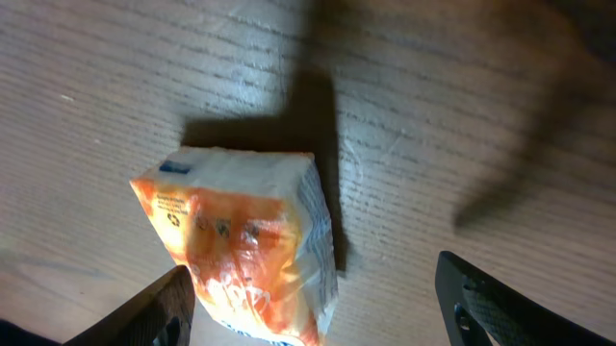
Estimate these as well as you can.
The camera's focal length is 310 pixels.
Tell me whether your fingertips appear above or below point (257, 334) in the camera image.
above
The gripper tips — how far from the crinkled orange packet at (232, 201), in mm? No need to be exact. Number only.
35
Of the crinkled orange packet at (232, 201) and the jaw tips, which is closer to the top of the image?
the crinkled orange packet at (232, 201)
